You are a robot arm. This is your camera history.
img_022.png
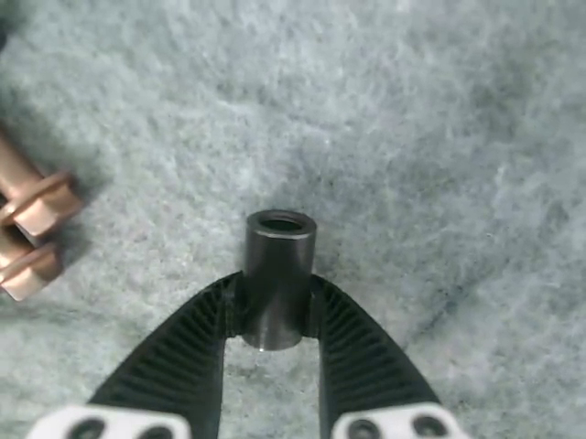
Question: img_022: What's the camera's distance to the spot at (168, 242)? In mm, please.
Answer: 119 mm

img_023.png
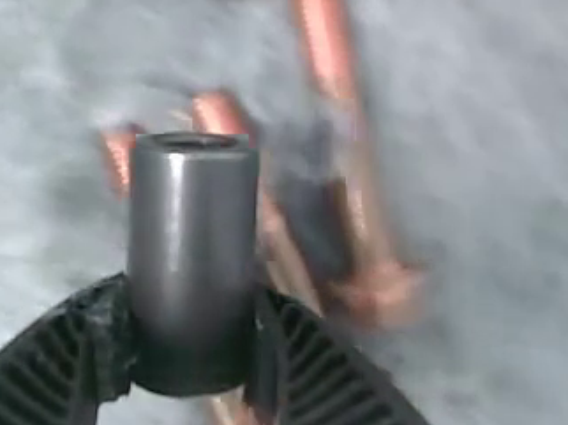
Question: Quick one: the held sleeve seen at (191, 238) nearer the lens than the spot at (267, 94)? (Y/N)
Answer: Y

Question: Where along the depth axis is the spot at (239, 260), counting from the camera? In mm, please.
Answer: 121 mm

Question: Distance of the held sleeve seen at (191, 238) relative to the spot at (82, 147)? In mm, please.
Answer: 59 mm

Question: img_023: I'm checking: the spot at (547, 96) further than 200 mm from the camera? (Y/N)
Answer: N

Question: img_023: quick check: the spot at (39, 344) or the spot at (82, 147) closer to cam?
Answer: the spot at (39, 344)

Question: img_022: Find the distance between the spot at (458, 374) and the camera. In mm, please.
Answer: 133 mm

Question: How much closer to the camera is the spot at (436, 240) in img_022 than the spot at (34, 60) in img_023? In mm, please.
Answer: 43 mm

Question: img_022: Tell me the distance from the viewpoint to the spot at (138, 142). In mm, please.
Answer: 110 mm

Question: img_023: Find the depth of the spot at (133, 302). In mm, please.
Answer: 122 mm

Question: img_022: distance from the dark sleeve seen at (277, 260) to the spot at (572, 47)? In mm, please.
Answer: 89 mm

